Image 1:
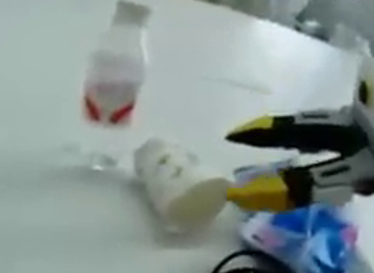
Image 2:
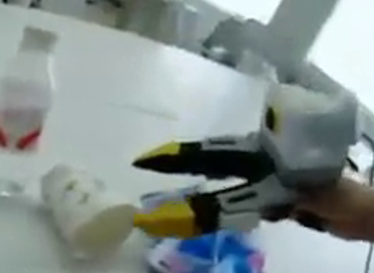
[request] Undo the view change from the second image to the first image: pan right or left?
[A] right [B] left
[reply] A
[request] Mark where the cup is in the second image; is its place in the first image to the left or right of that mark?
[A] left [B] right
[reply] B
